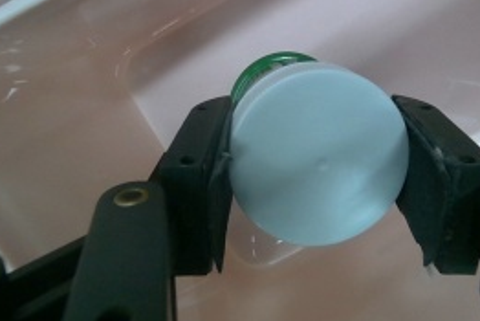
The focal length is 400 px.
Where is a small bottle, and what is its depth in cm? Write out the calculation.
Pixel: (316, 151)
Opposite edges: (310, 245), (325, 64)
Apparent size = √((325 − 310)² + (245 − 64)²) = 182 px
True size ≈ 4.2 cm
Distance from the camera = focal length × true size ÷ apparent size = 400 × 4.2 ÷ 182 = 9.2 cm
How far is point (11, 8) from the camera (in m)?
0.08
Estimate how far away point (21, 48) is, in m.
0.10
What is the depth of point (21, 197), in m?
0.11
